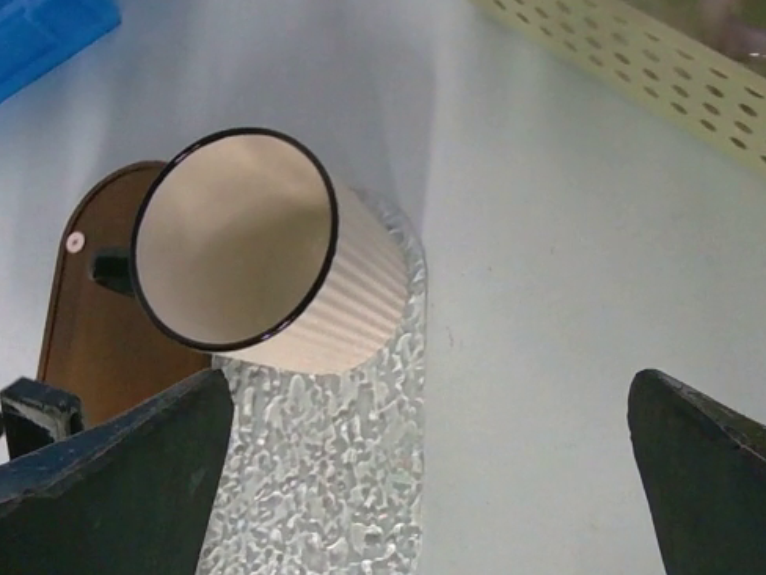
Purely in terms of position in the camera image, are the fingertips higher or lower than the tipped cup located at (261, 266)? Lower.
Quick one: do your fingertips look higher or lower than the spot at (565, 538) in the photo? Higher.
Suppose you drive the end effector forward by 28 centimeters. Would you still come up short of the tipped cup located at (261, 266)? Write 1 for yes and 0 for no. 0
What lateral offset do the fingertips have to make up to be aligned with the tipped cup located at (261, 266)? Left 7.9 centimeters.
